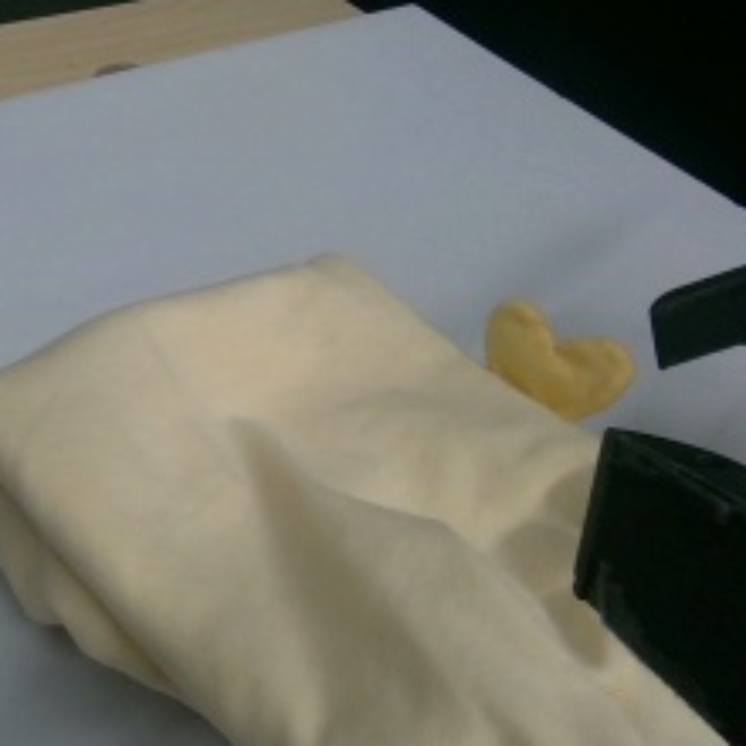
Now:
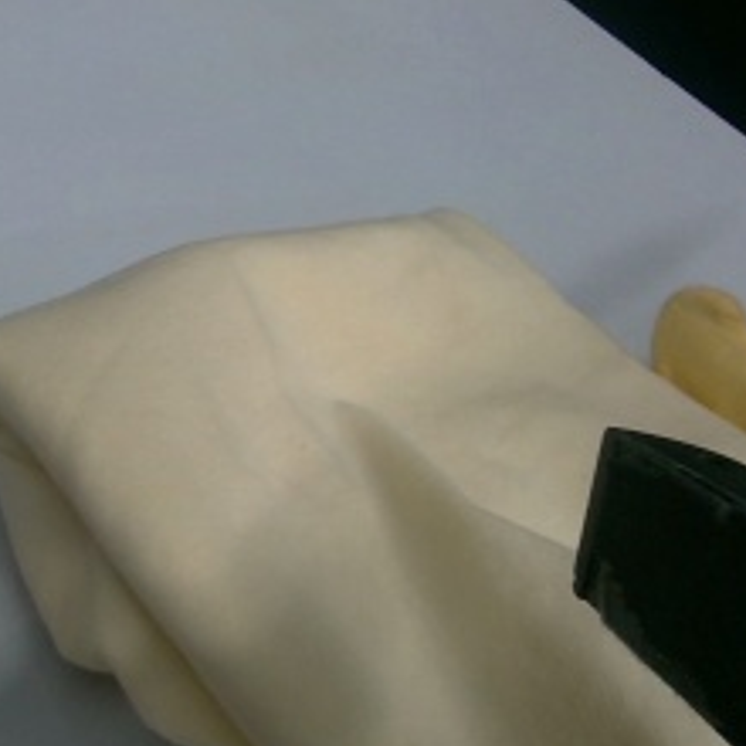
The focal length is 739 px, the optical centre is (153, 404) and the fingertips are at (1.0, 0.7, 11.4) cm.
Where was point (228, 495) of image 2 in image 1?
[133, 494]
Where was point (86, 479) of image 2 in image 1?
[28, 492]
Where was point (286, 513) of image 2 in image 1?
[179, 503]
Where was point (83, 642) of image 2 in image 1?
[41, 606]
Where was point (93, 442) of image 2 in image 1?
[31, 465]
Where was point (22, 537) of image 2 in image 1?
out of view
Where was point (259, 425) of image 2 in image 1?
[159, 442]
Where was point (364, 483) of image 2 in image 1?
[246, 477]
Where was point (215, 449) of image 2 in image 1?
[124, 462]
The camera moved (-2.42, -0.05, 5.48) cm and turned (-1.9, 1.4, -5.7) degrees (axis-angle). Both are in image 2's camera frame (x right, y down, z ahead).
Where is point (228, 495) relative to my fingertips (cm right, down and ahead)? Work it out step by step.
In image 1: (133, 494)
Lens distortion: small
Without the rotation = (133, 494) rotated by (1.9, -1.4, 5.7) degrees = (107, 466)
Parallax in x = 107 - 228 = -121 px
Pixels from centre = 107 - 153 = -46 px
Depth = (focal length * move right - pixels from centre * move ahead) / parallax = (739 * (-2.42) - (-46) * 5.48) / (-121) = (-1788.38 - (-252.08)) / (-121) = -1536.3 / (-121) = 12.7 cm
Right of the camera = (x - centre x) * depth / focal length = (228 - 153) * 12.7 / 739 = 1.3 cm
Down from the camera = (y - centre y) * depth / focal length = (495 - 404) * 12.7 / 739 = 1.6 cm
From the fingertips = (right, down, depth) - fingertips = (1.3, 1.6, 12.7) - (1.0, 0.7, 11.4) = (0.3, 0.9, 1.3) cm
Between the fingers? maybe
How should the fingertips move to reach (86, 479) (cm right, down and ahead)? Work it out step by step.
In image 1: (28, 492)
Lens distortion: small
Without the rotation = (28, 492) rotated by (1.9, -1.4, 5.7) degrees = (3, 454)
Parallax in x = 3 - 86 = -83 px
Pixels from centre = 3 - 153 = -150 px
Depth = (focal length * move right - pixels from centre * move ahead) / parallax = (739 * (-2.42) - (-150) * 5.48) / (-83) = (-1788.38 - (-822)) / (-83) = -966.38 / (-83) = 11.6 cm
Right of the camera = (x - centre x) * depth / focal length = (86 - 153) * 11.6 / 739 = -1.1 cm
Down from the camera = (y - centre y) * depth / focal length = (479 - 404) * 11.6 / 739 = 1.2 cm
From the fingertips = (right, down, depth) - fingertips = (-1.1, 1.2, 11.6) - (1.0, 0.7, 11.4) = (-2.1, 0.5, 0.2) cm
Between the fingers? maybe
